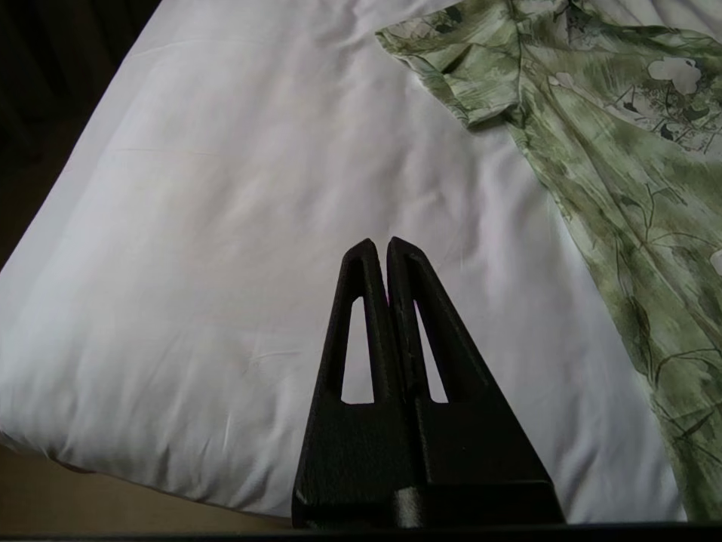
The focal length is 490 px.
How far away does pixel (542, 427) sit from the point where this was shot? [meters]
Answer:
0.304 m.
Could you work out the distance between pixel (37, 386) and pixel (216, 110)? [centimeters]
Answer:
25.4 cm.
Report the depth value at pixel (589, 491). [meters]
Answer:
0.294 m.
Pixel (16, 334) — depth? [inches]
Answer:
10.7 in.
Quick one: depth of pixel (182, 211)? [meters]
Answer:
0.333 m.
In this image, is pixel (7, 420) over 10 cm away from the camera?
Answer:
Yes.
